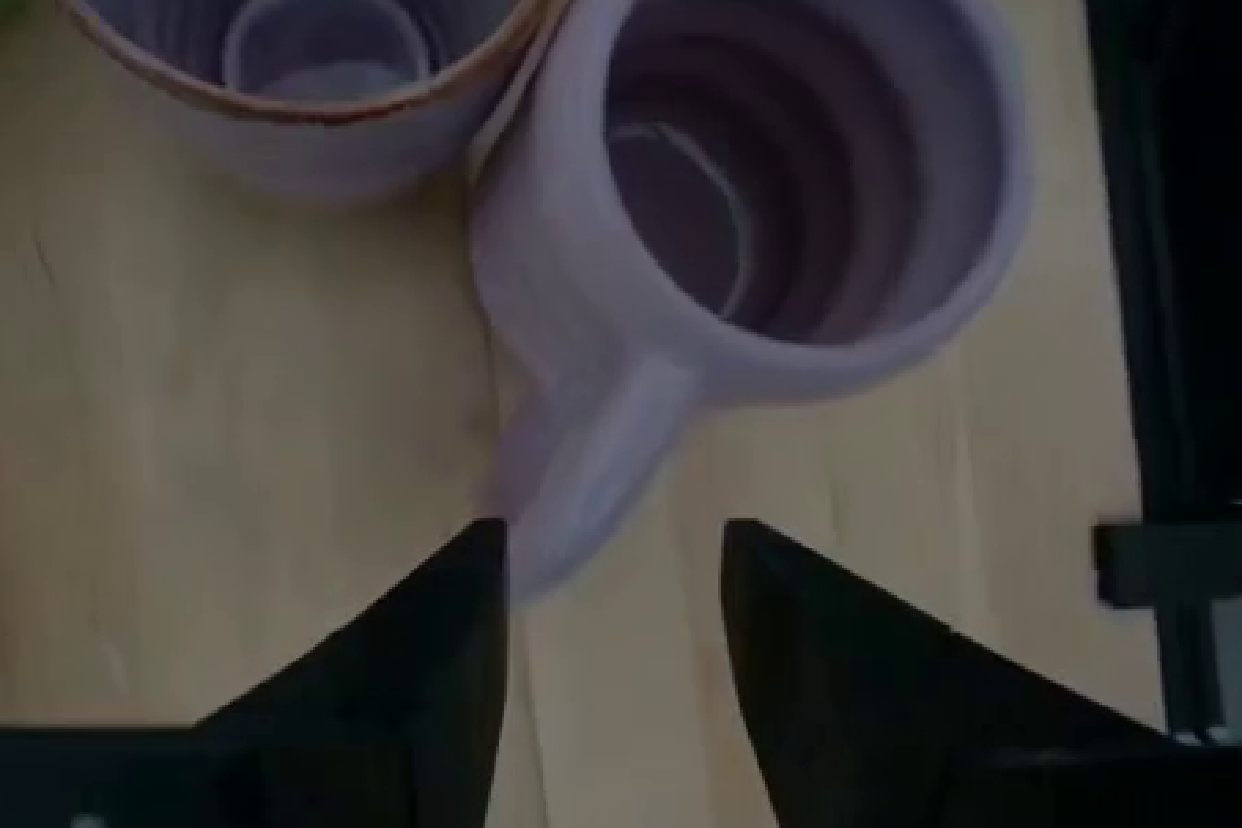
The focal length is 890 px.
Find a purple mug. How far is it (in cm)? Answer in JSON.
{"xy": [722, 50], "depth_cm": 17.4}
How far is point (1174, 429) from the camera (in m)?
0.273
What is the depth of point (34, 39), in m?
0.213
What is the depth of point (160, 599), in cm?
21.7
